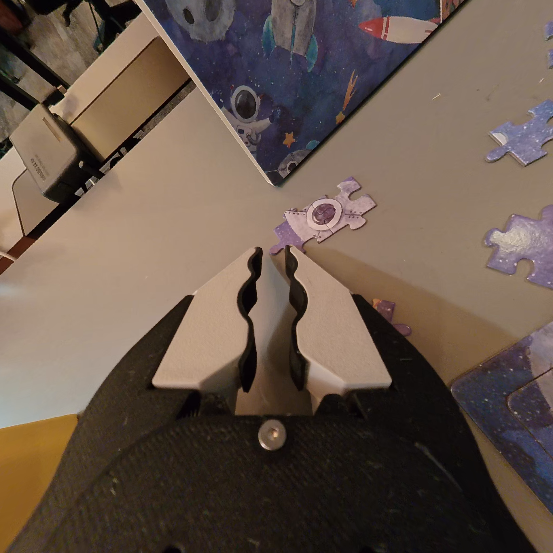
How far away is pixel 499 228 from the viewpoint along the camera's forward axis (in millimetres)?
122

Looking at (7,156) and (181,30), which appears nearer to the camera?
(181,30)

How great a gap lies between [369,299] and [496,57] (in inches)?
6.53

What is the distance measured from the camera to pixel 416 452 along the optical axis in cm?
4.8

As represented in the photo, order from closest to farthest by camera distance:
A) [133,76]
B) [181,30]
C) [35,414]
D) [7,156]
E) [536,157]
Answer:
[181,30] < [536,157] < [35,414] < [133,76] < [7,156]

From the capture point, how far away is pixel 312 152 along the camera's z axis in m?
0.167

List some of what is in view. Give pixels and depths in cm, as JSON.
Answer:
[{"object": "space-picture box lid", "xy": [299, 75], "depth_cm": 13.3}, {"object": "grey table", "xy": [119, 269], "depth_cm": 20.1}]

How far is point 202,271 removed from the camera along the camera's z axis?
0.174m

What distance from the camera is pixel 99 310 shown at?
0.648 feet

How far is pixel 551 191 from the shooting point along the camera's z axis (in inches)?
4.68

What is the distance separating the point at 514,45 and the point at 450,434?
0.219 metres

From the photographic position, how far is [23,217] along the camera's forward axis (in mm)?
265

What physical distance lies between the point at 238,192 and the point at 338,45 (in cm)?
10.5

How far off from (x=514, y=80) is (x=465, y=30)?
5.0 cm

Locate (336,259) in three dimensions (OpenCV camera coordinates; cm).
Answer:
(3.8, -1.1, 14.5)

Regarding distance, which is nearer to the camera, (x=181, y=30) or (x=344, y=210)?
(x=181, y=30)

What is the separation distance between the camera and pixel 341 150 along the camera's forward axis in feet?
0.524

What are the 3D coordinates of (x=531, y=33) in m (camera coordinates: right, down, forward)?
(0.150, -0.143, 0.137)
